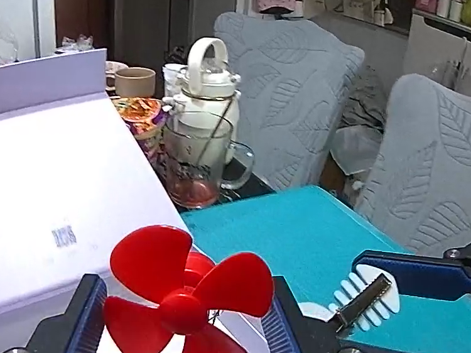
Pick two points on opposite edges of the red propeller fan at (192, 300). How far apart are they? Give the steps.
Actual span ≈ 3.9 cm
Edge pixels: (132, 291), (266, 311)
Span in the image = √((266 − 132)² + (311 − 291)²) = 135 px
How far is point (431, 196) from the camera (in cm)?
48.7
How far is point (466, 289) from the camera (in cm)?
12.7
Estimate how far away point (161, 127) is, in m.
0.494
